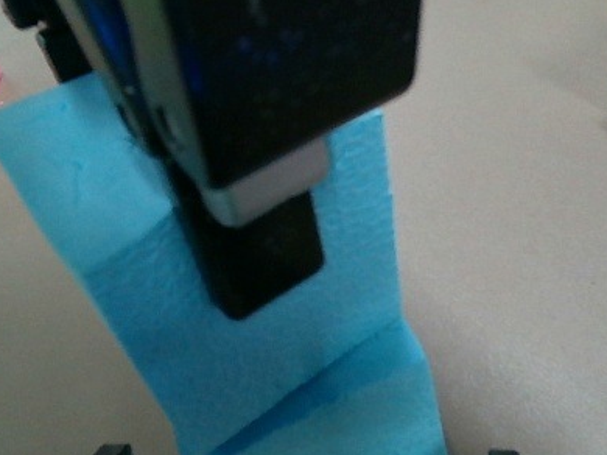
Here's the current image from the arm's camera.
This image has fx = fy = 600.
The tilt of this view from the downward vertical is 47 degrees.
